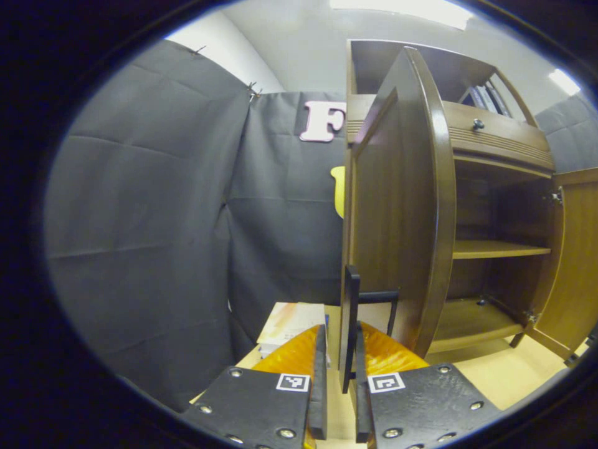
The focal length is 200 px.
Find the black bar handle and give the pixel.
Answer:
(351, 324)

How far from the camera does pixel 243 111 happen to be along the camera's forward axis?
0.992m

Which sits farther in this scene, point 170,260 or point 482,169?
point 170,260

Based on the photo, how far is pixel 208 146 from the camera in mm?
807

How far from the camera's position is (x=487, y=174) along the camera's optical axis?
1.204 feet

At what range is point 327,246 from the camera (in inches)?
37.60

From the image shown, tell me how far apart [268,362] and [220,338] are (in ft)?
3.089

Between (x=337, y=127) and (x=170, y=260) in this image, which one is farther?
(x=337, y=127)

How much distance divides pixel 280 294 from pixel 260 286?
110mm

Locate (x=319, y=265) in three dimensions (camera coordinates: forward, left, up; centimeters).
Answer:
(95.6, -9.9, -22.7)

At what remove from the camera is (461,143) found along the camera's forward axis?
11.12 inches

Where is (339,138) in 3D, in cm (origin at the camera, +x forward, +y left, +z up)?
(101.9, -20.7, 55.3)

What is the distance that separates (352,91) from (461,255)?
20.70 inches

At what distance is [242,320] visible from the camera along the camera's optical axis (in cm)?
94.5

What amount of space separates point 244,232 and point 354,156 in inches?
28.62

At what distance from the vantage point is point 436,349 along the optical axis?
1.130ft

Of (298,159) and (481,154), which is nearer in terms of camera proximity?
(481,154)

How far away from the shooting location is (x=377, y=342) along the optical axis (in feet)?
0.305
